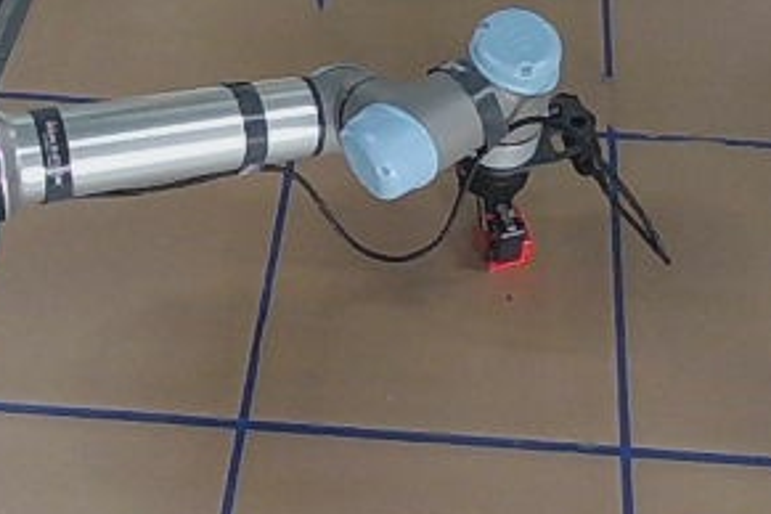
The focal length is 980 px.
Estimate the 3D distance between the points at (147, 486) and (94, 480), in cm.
5.5
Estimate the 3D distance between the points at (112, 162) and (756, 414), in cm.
70.1
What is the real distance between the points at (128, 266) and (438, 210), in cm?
36.7
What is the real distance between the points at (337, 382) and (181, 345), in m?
0.179
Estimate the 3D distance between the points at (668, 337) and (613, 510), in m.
0.202
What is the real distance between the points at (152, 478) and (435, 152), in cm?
48.3
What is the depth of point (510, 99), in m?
0.810
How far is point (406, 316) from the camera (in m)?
1.092
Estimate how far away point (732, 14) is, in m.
1.358
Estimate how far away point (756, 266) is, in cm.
113.1
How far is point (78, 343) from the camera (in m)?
1.079
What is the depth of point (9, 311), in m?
1.099
